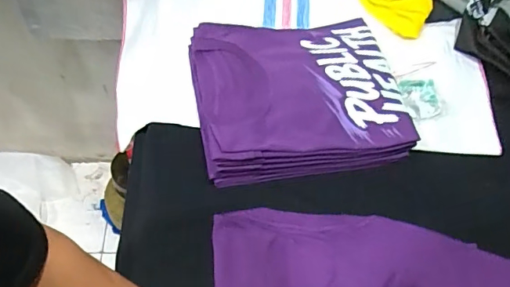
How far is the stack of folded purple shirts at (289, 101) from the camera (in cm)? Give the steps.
Edge pixels: (199, 116), (412, 117)
Actual size ≈ 35.4 cm
Size in the image = √((412 − 199)² + (117 − 116)²) = 213 px
Focal length ≈ 460 px
Distance = focal length × actual size / size in the image = 460 × 35.4 / 213 = 76.5 cm
